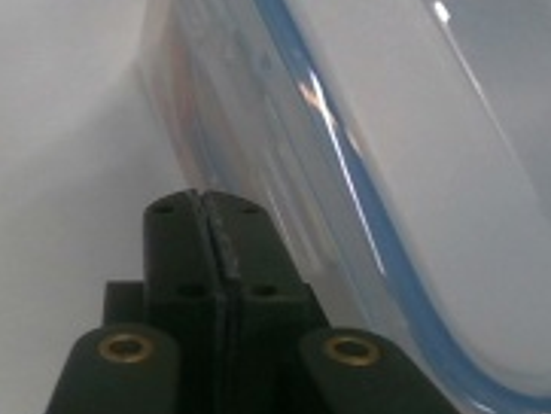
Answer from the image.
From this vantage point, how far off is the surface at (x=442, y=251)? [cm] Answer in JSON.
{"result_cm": 17.5}
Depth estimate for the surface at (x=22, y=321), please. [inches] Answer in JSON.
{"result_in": 5.2}
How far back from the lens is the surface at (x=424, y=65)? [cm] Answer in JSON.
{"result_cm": 20.2}
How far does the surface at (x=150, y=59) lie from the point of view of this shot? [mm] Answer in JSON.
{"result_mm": 170}
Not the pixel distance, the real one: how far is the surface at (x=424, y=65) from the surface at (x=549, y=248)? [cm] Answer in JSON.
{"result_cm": 6.1}
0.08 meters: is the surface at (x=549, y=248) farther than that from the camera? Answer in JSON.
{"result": true}
